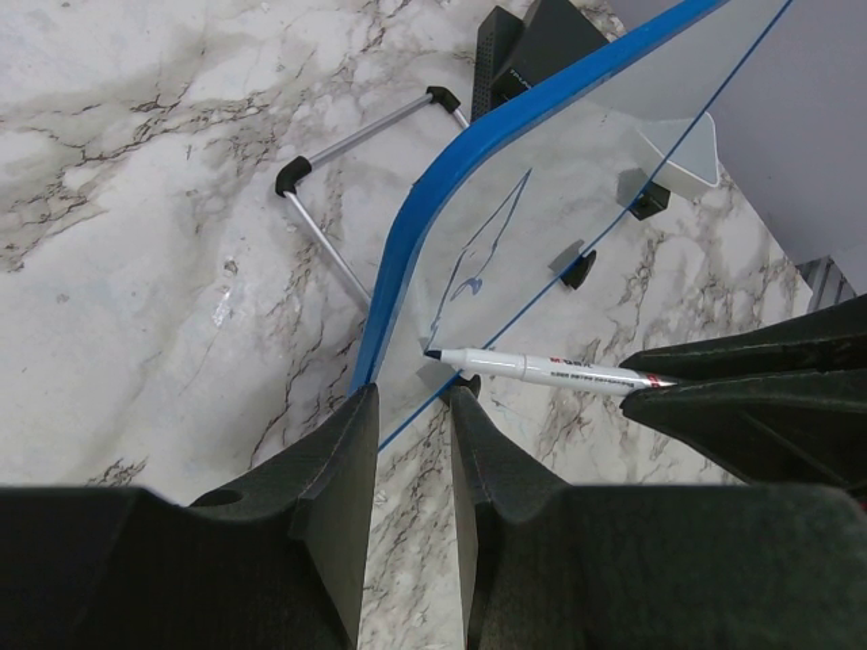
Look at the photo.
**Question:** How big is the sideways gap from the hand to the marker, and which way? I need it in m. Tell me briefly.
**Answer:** Close to 0.045 m to the right.

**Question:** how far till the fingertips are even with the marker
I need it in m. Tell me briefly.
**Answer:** 0.026 m forward.

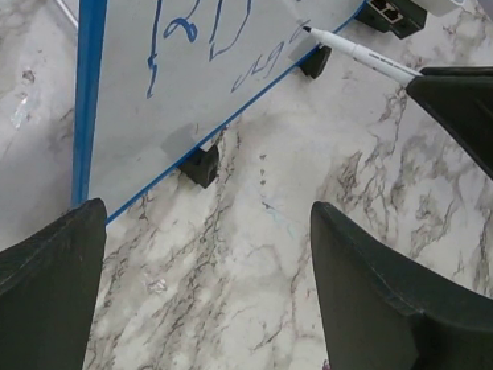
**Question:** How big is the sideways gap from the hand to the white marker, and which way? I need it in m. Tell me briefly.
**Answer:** Close to 0.101 m to the right.

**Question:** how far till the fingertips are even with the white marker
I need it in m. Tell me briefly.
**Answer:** 0.153 m forward.

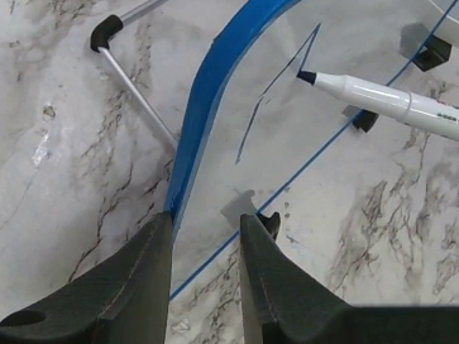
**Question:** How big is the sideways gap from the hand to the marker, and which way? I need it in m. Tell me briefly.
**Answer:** Close to 0.066 m to the right.

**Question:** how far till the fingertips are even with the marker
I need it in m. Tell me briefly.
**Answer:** 0.026 m forward.

